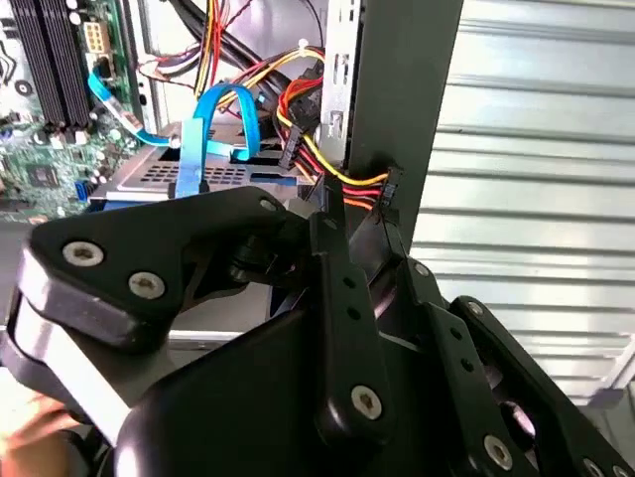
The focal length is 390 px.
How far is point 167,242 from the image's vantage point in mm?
81

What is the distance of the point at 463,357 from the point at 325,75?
0.12 meters

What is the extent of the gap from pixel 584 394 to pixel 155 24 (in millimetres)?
667

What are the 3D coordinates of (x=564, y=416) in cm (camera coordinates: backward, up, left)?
(-8.7, -4.0, -5.6)

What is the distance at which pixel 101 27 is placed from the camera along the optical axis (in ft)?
0.89

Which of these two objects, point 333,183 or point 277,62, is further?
point 277,62

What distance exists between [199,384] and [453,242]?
0.38 m

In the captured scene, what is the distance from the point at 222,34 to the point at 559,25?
25.7 centimetres

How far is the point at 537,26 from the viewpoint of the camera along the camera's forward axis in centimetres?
30.2

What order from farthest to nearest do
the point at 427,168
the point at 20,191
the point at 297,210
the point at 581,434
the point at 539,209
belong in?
1. the point at 539,209
2. the point at 20,191
3. the point at 427,168
4. the point at 297,210
5. the point at 581,434

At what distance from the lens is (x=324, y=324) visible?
0.259 feet

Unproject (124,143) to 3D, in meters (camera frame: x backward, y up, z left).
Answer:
(-0.322, 0.077, 0.158)

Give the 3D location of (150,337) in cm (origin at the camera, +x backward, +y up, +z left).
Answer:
(-6.7, -1.7, 2.8)

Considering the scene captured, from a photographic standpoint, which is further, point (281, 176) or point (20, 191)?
point (20, 191)

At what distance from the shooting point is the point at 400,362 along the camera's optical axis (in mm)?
88

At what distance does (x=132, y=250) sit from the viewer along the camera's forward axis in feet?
0.24

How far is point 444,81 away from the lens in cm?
15.7

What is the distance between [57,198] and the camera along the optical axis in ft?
1.13

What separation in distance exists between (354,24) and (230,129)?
0.605 feet

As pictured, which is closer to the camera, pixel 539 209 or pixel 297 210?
pixel 297 210

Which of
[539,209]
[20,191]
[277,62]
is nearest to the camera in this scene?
[277,62]

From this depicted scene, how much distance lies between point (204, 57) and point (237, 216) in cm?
17.7

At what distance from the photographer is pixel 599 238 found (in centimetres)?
40.8
